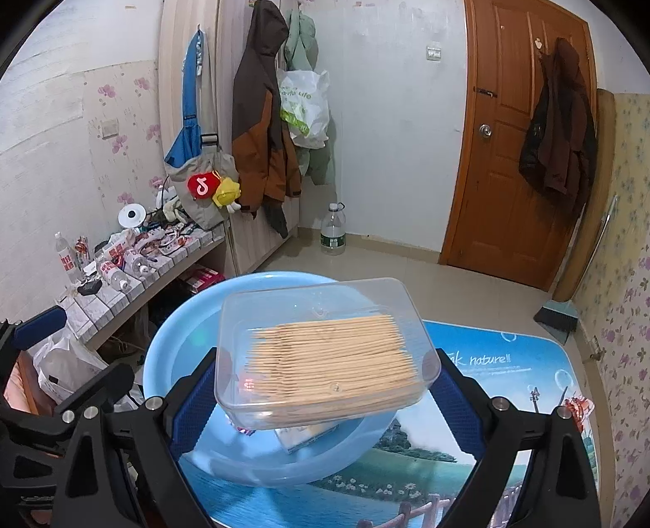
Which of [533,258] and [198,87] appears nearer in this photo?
[198,87]

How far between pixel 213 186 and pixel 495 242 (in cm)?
158.7

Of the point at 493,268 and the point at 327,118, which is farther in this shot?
the point at 493,268

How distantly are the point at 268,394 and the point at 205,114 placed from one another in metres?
1.049

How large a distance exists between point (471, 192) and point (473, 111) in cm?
48.9

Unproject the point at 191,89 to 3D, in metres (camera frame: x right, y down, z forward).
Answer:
(-0.528, -0.702, 0.734)

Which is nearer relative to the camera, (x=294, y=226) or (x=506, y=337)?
(x=506, y=337)

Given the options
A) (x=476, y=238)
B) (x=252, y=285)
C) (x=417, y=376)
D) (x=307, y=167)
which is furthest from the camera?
(x=476, y=238)

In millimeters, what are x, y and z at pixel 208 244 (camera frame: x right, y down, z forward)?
(-491, -85, 995)

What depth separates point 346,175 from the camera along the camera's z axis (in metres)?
1.546

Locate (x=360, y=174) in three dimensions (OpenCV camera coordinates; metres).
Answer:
(0.218, -0.557, 1.512)

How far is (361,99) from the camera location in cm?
125.5

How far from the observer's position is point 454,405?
0.075 m

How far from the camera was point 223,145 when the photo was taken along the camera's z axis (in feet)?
2.931

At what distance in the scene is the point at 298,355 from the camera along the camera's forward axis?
0.098 m

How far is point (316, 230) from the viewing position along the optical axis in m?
1.814

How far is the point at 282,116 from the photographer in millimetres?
927

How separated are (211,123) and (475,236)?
1.548 metres

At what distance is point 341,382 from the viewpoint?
0.294 ft

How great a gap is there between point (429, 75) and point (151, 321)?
1.839 m

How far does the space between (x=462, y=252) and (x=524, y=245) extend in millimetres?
451

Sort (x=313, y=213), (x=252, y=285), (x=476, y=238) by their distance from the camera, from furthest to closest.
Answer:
(x=313, y=213) > (x=476, y=238) > (x=252, y=285)

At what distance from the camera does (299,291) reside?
12.2 centimetres
